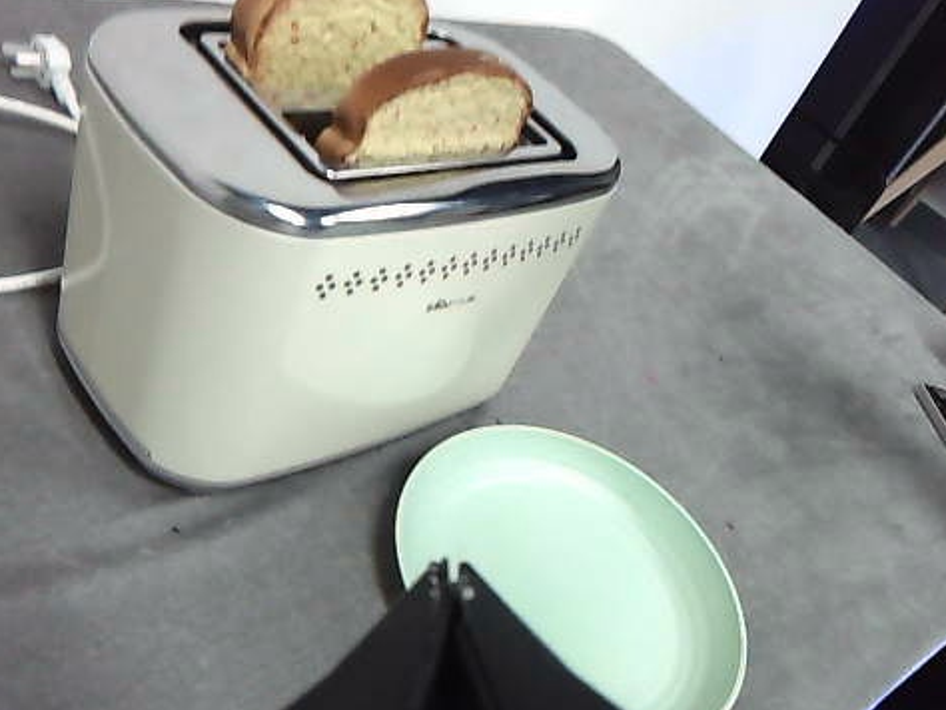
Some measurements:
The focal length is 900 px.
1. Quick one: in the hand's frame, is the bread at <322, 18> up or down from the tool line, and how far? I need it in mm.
93 millimeters up
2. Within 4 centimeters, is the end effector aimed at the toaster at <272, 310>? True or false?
false
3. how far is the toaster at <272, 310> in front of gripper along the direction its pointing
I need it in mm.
approximately 238 millimeters
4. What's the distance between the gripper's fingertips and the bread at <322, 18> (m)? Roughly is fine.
approximately 0.34 meters
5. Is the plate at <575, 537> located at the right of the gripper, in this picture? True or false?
true
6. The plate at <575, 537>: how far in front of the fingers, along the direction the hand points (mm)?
approximately 344 millimeters
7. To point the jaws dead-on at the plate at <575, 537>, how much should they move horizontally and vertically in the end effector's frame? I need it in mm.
72 millimeters right, 178 millimeters down
